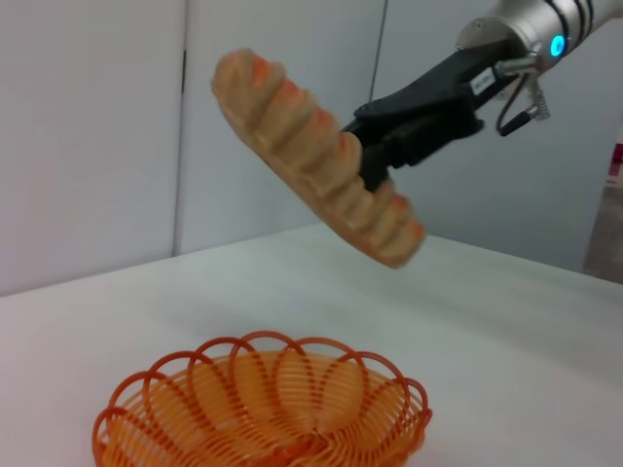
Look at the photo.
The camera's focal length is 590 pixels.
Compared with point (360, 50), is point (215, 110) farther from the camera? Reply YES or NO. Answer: NO.
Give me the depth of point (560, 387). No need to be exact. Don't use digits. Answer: Seventeen inches.
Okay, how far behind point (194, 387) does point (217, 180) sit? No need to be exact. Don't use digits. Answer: Thirteen inches.
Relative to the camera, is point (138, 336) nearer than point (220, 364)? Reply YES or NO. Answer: NO.
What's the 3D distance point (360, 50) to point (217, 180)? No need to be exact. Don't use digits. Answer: Twelve inches.
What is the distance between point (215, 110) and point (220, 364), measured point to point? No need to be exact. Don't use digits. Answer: Fourteen inches.
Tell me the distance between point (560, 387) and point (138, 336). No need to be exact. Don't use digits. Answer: Twelve inches.
